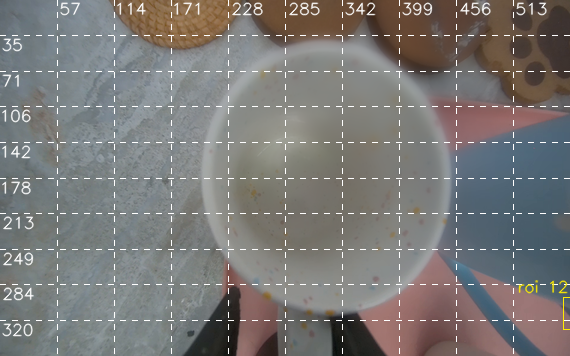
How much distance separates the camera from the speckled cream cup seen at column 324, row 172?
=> The depth of the speckled cream cup seen at column 324, row 172 is 6.2 inches.
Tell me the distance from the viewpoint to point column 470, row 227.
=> The camera sees point column 470, row 227 at a depth of 4.1 inches.
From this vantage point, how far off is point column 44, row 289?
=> From where the picture was taken, point column 44, row 289 is about 5.6 inches away.
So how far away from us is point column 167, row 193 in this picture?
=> Relative to the camera, point column 167, row 193 sits at a depth of 6.1 inches.
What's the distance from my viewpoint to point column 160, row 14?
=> The distance between the lens and point column 160, row 14 is 6.2 inches.
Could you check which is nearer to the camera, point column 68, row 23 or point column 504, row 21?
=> When point column 68, row 23 and point column 504, row 21 are compared by distance to the camera, the closer is point column 68, row 23.
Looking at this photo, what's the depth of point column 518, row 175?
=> Point column 518, row 175 lies at roughly 3.3 inches from the camera.
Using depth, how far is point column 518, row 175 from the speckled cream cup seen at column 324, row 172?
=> Between point column 518, row 175 and the speckled cream cup seen at column 324, row 172, the distance is 3.9 inches.
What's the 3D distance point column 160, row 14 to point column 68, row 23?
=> Point column 160, row 14 and point column 68, row 23 are 2.8 inches apart.
